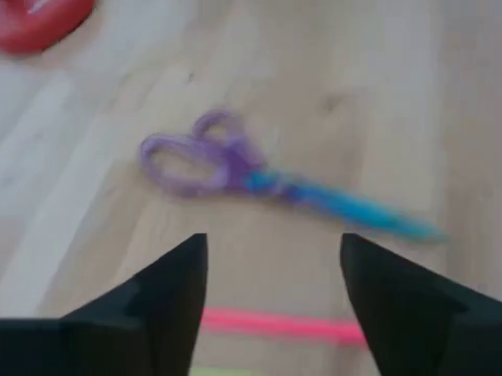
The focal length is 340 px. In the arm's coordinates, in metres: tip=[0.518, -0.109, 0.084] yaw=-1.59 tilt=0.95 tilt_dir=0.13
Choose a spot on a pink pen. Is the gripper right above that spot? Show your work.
Pink pen: at (274, 324)
Where the gripper would land: (299, 313)
Gap right in the image ≈ -0.014 m
Gap up in the image ≈ -0.004 m
Image right, in the arm's axes = (cos(yaw), sin(yaw)) = (cos(-1.59), sin(-1.59)) = (-0.019, -1.000)
Image up, in the arm's axes = (-sin(yaw), cos(yaw)) = (1.000, -0.019)
Move = gap right × image right + gap up × image up = -0.014 × (-0.019, -1.000) + (-0.004) × (1.000, -0.019) = (-0.004, 0.014) m
Goal = tip + move = (0.518, -0.109) + (-0.004, 0.014) = (0.514, -0.095) m
Length of the move = √((-0.004)² + 0.014²) = 0.015 m
Lined up (within 0.02 m)? 0.015 < 0.02, so yes
